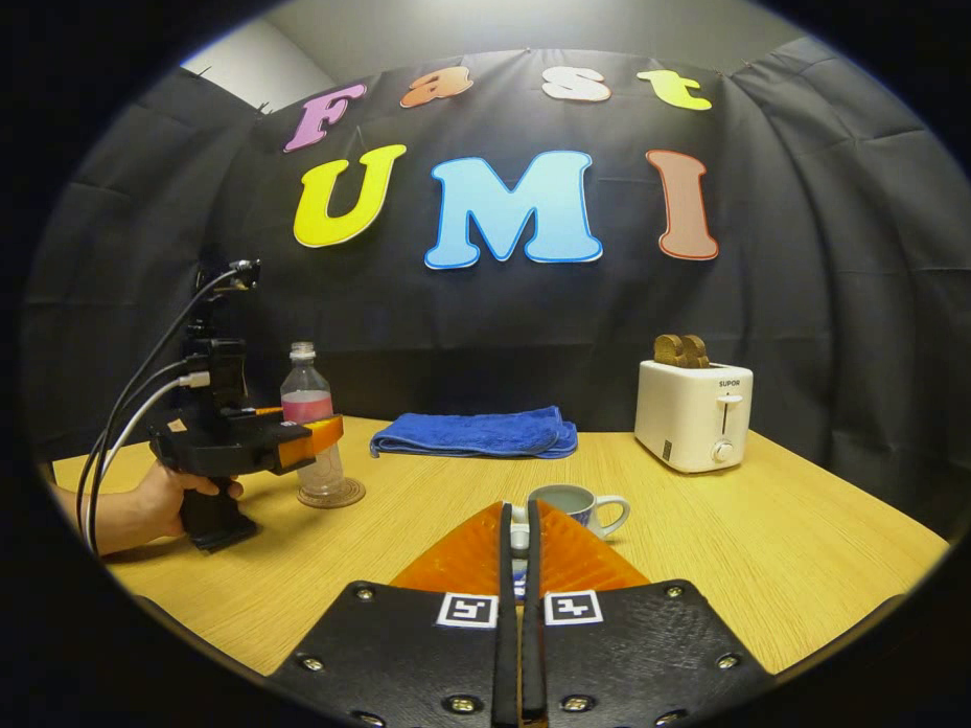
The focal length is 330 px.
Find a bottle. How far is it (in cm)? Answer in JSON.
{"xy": [310, 408], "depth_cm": 30.1}
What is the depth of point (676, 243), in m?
0.60
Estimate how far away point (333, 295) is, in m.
0.66
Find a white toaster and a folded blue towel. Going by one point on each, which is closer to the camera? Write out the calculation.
White toaster: at (694, 414), depth ≈ 39.3 cm
Folded blue towel: at (472, 433), depth ≈ 55.7 cm
Comparison: 39.3 < 55.7
Closer: white toaster
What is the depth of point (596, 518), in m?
0.25
